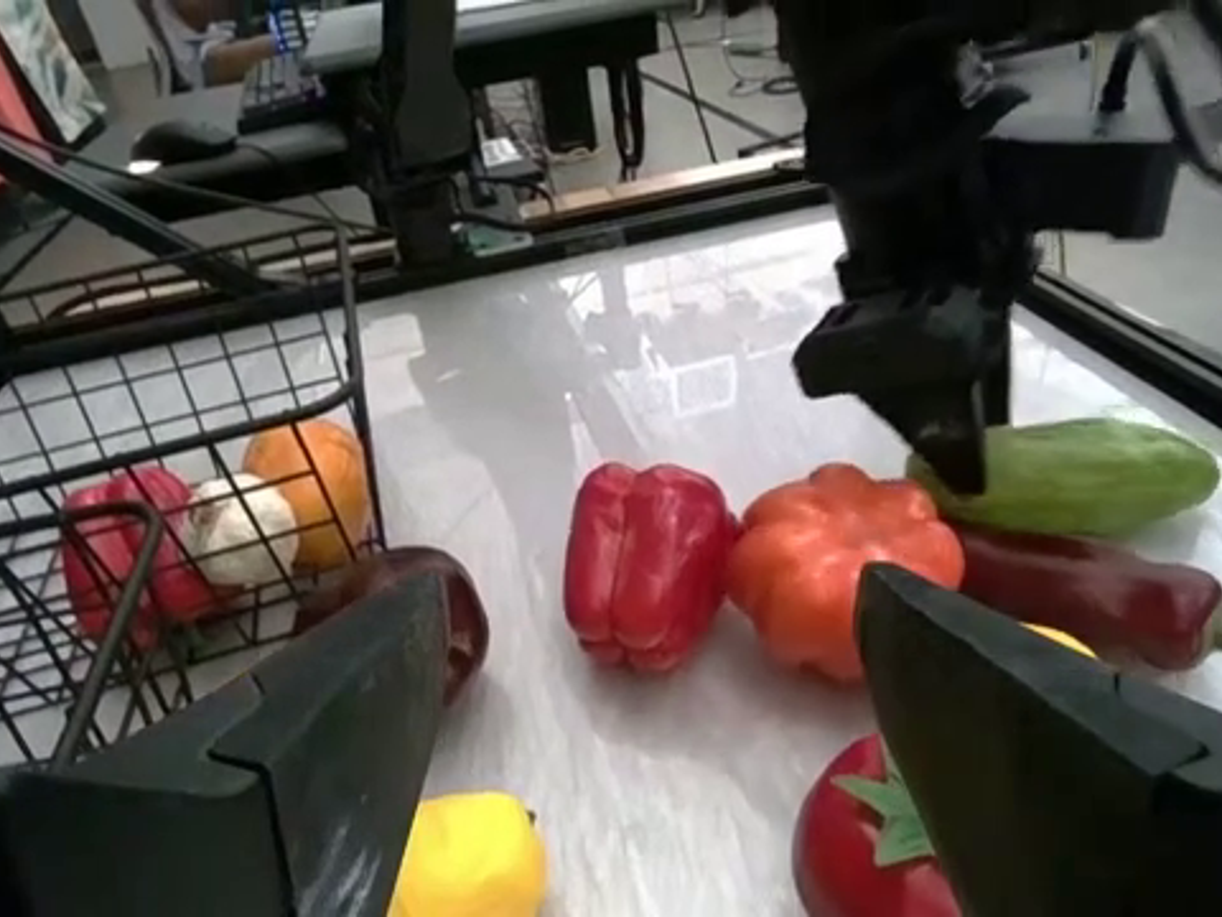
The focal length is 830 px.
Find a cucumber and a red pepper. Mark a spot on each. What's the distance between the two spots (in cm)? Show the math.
Cucumber: at (1101, 475), depth ≈ 34.2 cm
Red pepper: at (653, 523), depth ≈ 31.8 cm
Offset in the image plane ≈ 19.0 cm
Depth offset = 34.2 - 31.8 = 2.4 cm
Distance = √(offset in the image plane² + depth offset²) = √(19.0² + 2.4²) = 19.2 cm
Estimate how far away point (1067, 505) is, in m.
0.346
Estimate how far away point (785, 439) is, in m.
0.461
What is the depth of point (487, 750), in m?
0.318
